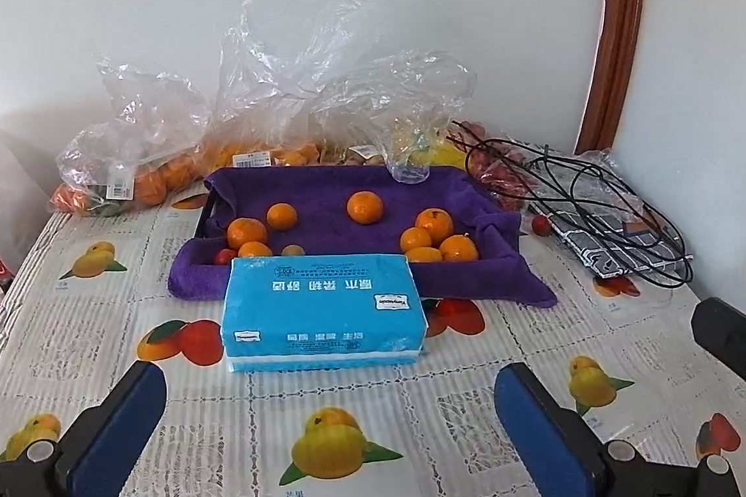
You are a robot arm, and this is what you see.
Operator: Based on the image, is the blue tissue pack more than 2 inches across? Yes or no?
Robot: Yes
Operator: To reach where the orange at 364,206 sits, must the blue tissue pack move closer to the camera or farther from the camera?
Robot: Farther
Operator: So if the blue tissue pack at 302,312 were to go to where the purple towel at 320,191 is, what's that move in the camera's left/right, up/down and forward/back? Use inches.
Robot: Right: 0.3 inches, up: 4.9 inches, forward: 9.4 inches
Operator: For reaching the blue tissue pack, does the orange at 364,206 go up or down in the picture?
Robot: Down
